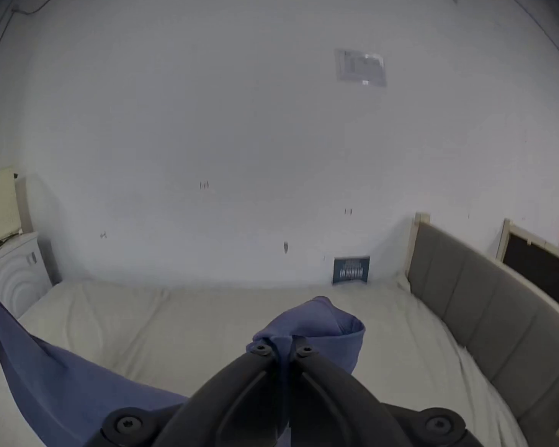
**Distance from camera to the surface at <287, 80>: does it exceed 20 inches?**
yes

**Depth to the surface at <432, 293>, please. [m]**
About 0.667 metres from the camera.

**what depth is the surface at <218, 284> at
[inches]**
39.0 inches, roughly.

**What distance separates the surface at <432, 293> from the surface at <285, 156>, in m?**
They're about 0.799 metres apart.

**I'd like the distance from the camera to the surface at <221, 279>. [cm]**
Somewhere near 98.4 centimetres.

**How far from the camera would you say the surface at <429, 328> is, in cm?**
It's 56.5 centimetres away.

